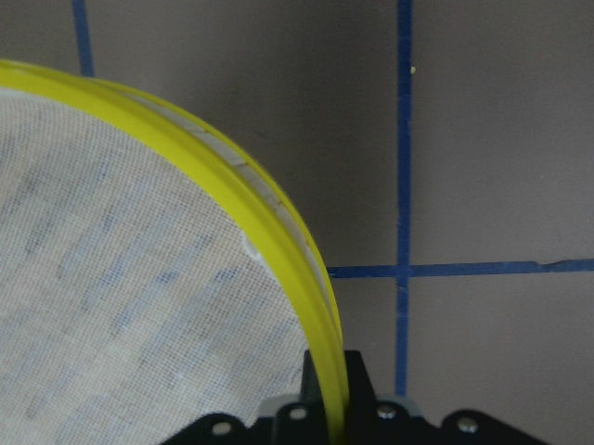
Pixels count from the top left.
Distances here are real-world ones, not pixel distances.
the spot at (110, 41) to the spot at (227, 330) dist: 27 cm
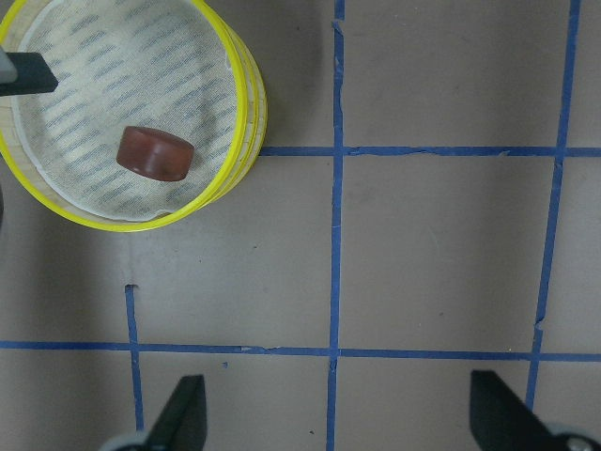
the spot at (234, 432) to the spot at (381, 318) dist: 24 cm
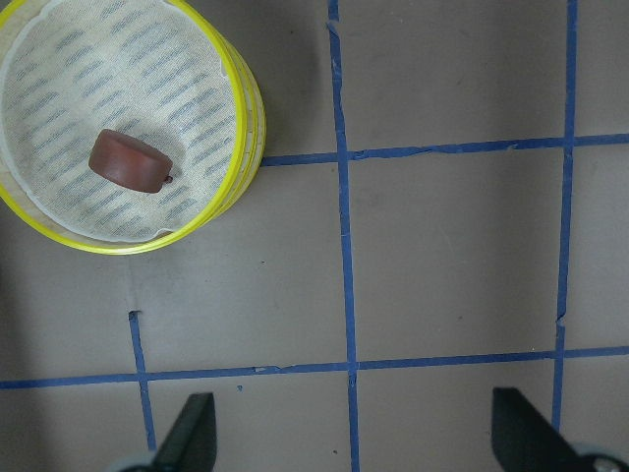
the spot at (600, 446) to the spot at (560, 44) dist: 46 cm
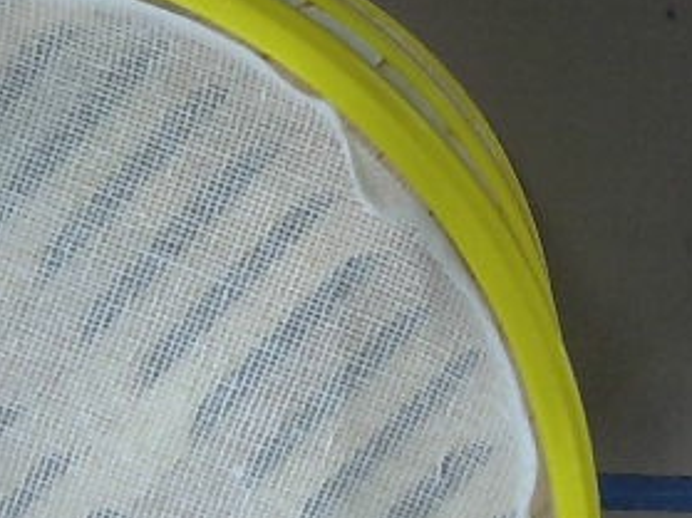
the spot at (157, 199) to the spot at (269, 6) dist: 6 cm
